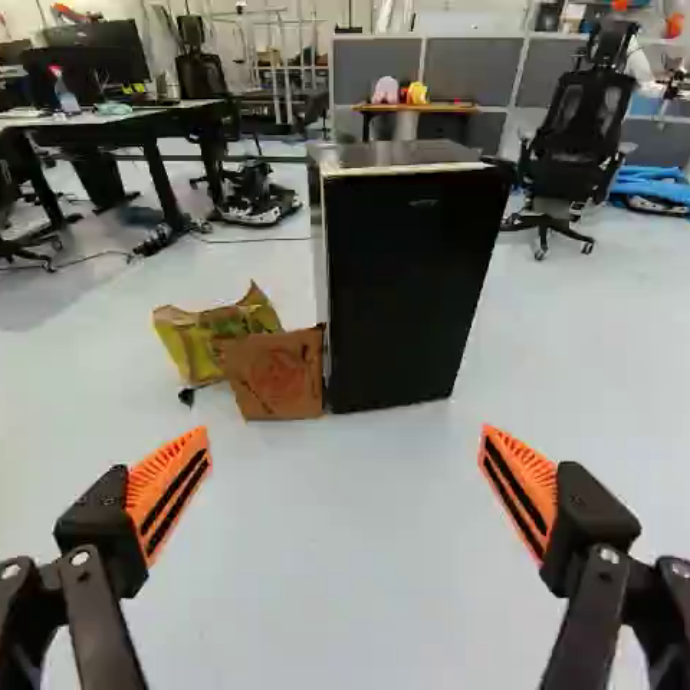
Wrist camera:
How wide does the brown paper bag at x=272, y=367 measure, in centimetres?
about 30.4 cm
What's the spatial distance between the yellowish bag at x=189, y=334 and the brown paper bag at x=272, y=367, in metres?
about 0.406 m
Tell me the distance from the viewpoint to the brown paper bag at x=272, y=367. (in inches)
about 45.3 in
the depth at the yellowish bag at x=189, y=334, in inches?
about 51.7 in
